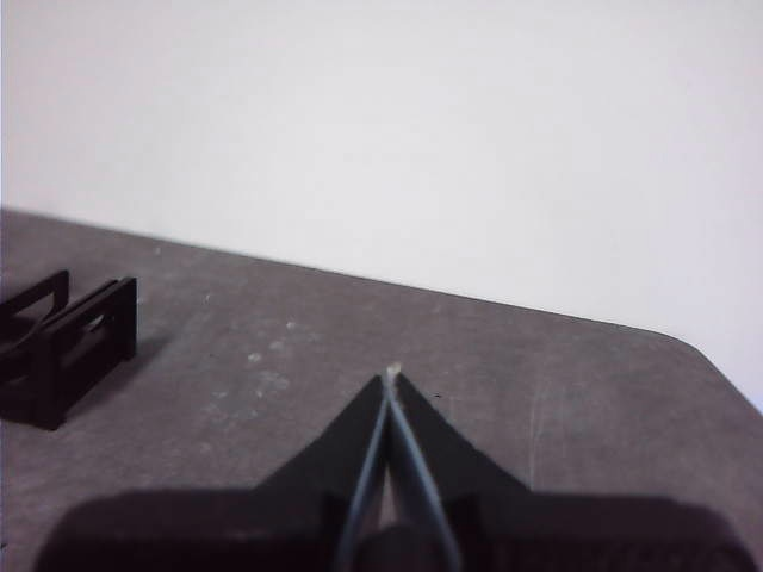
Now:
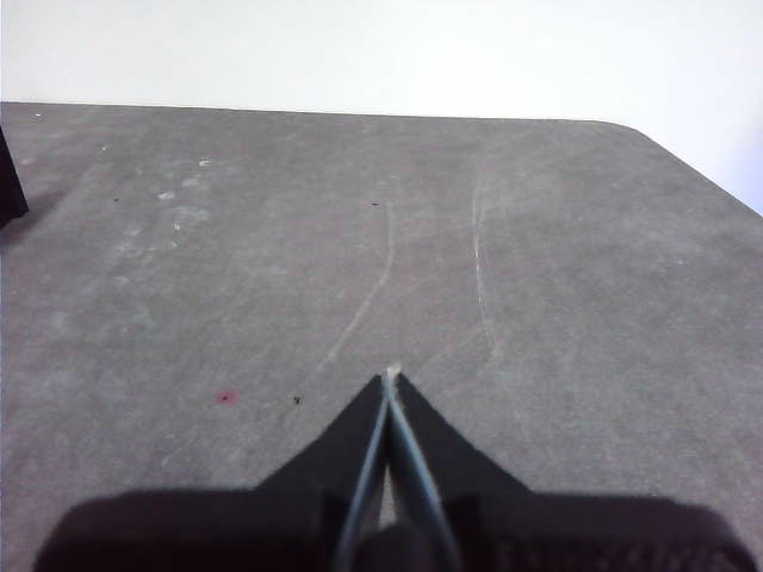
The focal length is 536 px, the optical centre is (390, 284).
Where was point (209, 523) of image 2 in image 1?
on the gripper
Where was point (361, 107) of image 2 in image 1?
[435, 285]
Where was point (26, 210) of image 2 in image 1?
[135, 354]
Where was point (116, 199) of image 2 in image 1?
[211, 354]
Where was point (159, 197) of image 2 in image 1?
[247, 357]
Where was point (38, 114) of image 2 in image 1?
[158, 251]
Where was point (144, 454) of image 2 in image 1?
out of view
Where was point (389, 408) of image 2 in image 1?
on the gripper
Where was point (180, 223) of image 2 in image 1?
[262, 390]
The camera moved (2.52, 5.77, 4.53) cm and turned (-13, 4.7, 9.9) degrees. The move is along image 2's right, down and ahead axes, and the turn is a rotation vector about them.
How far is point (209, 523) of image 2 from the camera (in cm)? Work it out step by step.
Same point in image 1: it moves with the camera, so can't triangulate
Depth ≈ 5.3 cm
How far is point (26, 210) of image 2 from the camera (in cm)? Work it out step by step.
Same point in image 1: (135, 354)
Lens distortion: small
With the camera's turn undone = (135, 354) rotated by (13, -4.7, -9.9) degrees = (89, 281)
Parallax in y = 281 - 210 = 71 px
Pixels from centre = 281 - 284 = -3 px
Depth = (focal length × move down - pixels from centre × move ahead) / parallax = (536 × 5.77 - (-3) × 4.53) / 71 = (3092.72 - (-13.59)) / 71 = 3106.31 / 71 = 43.8 cm
